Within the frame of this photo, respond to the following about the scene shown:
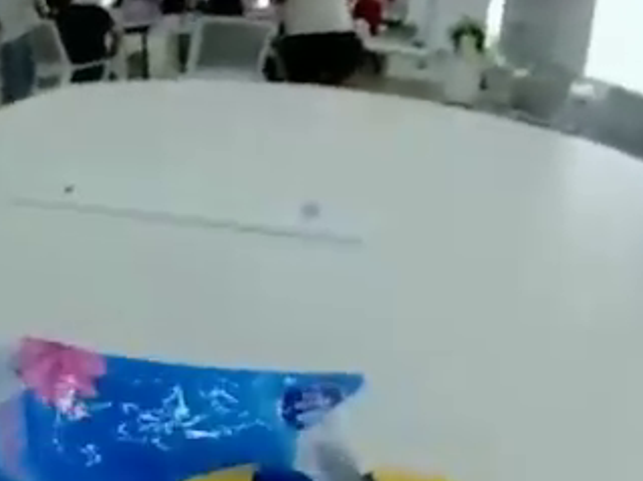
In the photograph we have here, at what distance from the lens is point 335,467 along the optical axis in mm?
127

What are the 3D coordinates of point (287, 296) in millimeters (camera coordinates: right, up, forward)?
(-17, -28, 213)

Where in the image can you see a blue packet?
(144, 465)

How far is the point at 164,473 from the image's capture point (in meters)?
0.103

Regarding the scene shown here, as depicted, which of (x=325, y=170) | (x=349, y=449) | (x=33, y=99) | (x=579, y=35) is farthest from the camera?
(x=579, y=35)

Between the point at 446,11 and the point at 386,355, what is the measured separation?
549.6 centimetres

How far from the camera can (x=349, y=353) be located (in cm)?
18.0

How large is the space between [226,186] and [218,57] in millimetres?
2023

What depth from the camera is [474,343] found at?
0.192 metres

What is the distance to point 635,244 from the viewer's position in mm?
326

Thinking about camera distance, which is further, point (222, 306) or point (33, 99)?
point (33, 99)

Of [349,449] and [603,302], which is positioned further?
[603,302]

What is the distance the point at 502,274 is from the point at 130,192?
27.7 cm

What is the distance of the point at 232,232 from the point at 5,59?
139.42 inches

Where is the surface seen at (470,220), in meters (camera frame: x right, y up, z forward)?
(0.115, 0.017, 0.318)

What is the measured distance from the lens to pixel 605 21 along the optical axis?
2860mm

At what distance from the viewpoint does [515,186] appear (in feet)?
1.336

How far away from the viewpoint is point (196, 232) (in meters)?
0.263
